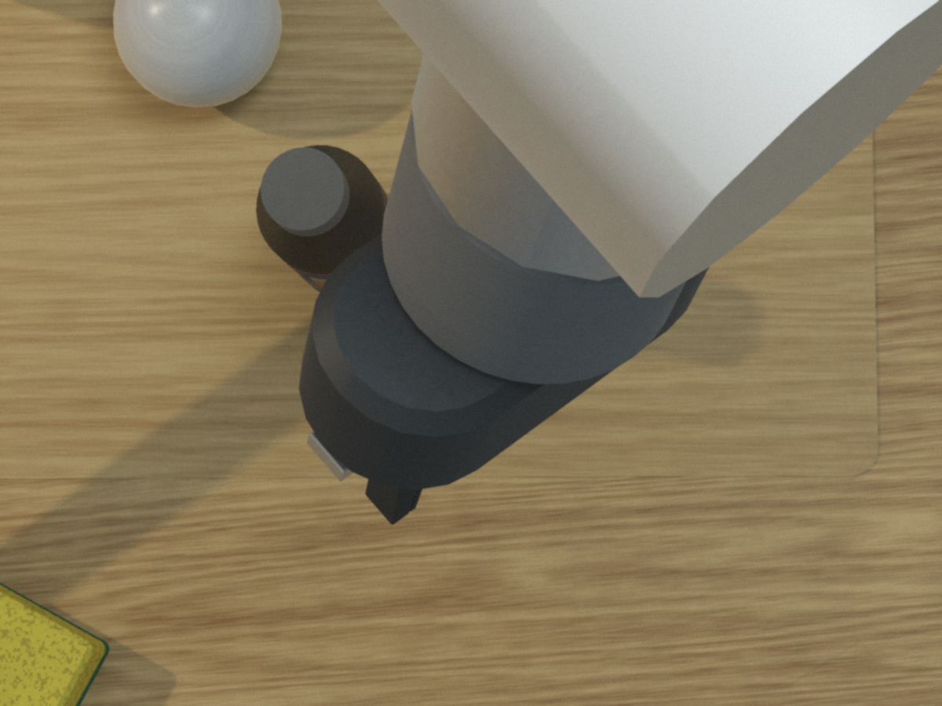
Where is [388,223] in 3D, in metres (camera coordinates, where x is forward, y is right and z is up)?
(0.536, -0.019, 0.030)

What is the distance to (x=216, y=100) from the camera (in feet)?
3.038

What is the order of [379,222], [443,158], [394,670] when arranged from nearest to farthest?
1. [443,158]
2. [379,222]
3. [394,670]

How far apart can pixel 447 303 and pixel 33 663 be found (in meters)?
0.448

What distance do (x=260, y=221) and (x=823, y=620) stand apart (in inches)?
10.57

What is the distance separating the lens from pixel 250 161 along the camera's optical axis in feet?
3.144

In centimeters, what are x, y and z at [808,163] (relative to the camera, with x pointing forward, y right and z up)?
(45.2, 6.5, 3.6)

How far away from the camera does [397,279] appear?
53.5cm

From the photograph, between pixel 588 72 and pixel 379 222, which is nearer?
pixel 588 72

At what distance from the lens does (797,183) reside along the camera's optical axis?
46.4cm

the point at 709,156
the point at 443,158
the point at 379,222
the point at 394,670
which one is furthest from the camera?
the point at 394,670

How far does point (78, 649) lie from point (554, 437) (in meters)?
0.204

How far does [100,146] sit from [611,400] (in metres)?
0.235

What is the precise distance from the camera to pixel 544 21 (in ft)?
1.342

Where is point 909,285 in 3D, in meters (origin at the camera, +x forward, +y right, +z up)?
(0.928, 0.173, 0.027)

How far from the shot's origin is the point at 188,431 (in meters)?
0.947

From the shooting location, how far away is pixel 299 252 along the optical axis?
0.858 m

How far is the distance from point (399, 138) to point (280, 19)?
0.069 m

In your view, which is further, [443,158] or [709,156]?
[443,158]

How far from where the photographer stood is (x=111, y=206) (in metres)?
0.962

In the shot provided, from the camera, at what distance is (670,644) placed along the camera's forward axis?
3.018 ft

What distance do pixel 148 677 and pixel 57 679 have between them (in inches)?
1.62

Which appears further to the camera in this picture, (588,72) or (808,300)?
(808,300)
